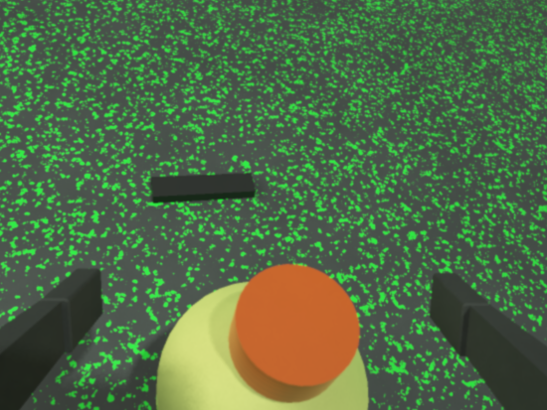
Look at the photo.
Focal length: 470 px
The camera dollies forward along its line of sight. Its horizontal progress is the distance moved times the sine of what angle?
39°.

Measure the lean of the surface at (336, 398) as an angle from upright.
35°.

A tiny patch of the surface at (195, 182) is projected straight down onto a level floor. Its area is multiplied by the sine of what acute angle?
90°.

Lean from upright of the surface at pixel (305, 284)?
90°.

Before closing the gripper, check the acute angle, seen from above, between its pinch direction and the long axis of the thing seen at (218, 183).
13°.

